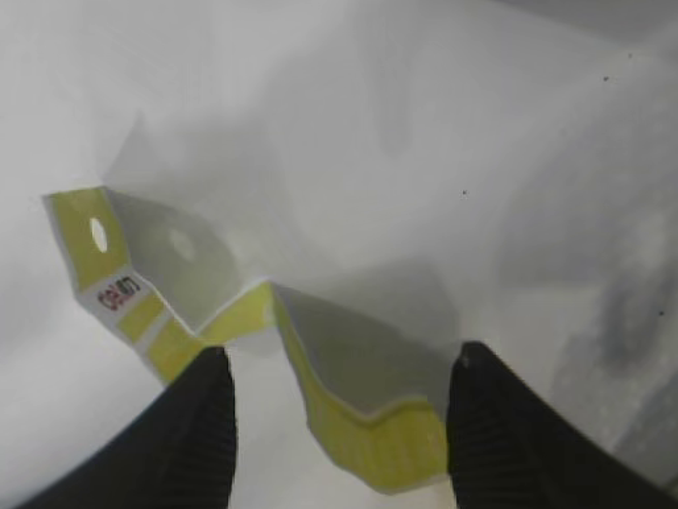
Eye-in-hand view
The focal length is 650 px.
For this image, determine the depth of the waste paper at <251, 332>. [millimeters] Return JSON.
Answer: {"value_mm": 166}
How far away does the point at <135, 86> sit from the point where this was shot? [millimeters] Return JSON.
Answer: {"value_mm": 154}
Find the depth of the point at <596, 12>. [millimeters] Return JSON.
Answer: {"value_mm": 161}
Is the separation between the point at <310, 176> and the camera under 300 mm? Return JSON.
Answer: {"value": true}
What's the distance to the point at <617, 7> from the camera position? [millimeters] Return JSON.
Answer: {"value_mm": 161}
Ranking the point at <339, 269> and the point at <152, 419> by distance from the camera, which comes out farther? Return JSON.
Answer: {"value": "point at <339, 269>"}
